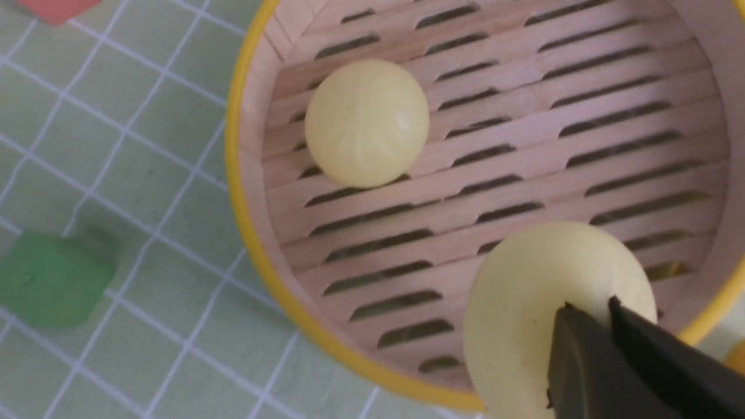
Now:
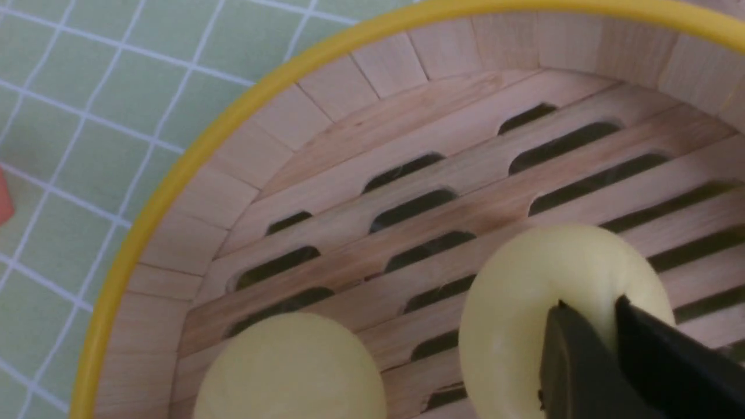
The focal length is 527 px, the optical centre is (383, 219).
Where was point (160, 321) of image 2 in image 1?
[271, 64]
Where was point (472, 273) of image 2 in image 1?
[484, 59]
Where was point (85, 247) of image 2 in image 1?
[172, 31]
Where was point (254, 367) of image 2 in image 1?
[351, 83]
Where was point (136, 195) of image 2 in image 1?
out of view
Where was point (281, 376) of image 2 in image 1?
[371, 86]
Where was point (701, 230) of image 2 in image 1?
[624, 43]
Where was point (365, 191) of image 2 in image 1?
[415, 1]
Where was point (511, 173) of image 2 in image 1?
[516, 0]
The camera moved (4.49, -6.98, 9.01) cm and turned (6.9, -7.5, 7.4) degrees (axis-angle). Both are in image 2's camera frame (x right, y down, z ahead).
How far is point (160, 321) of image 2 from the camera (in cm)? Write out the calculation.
Same point in image 1: (271, 64)
Lens distortion: small
With the camera's turn undone = (271, 64) rotated by (-6.9, 7.5, -7.4) degrees = (329, 144)
Disparity in y = 144 − 321 = -177 px
Pixels from centre = 144 − 219 = -75 px
Depth = (focal length × move down − pixels from centre × move ahead) / disparity = (527 × (-6.98) − (-75) × 9.01) / (-177) = (-3678.46 − (-675.75)) / (-177) = -3002.71 / (-177) = 17.0 cm
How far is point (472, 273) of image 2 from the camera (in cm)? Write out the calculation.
Same point in image 1: (484, 59)
Lens distortion: small
With the camera's turn undone = (484, 59) rotated by (-6.9, 7.5, -7.4) degrees = (536, 106)
Disparity in y = 106 − 273 = -167 px
Pixels from centre = 106 − 219 = -113 px
Depth = (focal length × move down − pixels from centre × move ahead) / disparity = (527 × (-6.98) − (-113) × 9.01) / (-167) = (-3678.46 − (-1018.13)) / (-167) = -2660.33 / (-167) = 15.9 cm
